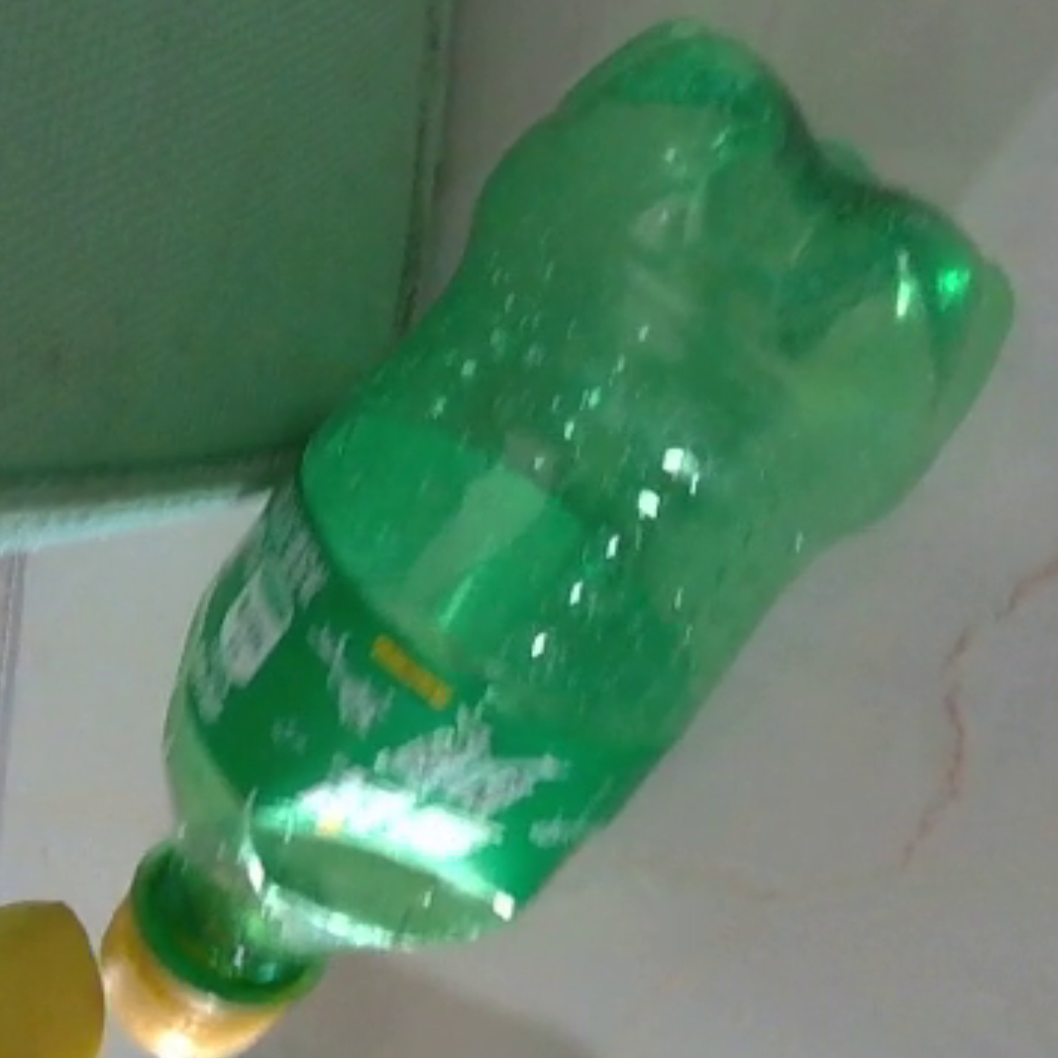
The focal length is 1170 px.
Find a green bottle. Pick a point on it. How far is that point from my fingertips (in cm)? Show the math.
Where the fingertips would meet: at (633, 962), depth ≈ 9.4 cm
Green bottle: at (702, 349), depth ≈ 12.5 cm
Ahead = object depth - fingertip depth = 12.5 - 9.4 = 3.1 cm
Right of the fingertips ≈ 0.8 cm
Down from the fingertips ≈ -5.4 cm
Distance = √(ahead² + right² + down²) = √(3.1² + 0.8² + (-5.4)²) = 6.3 cm
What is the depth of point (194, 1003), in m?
0.17
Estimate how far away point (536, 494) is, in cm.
12.7
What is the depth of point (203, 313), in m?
0.14
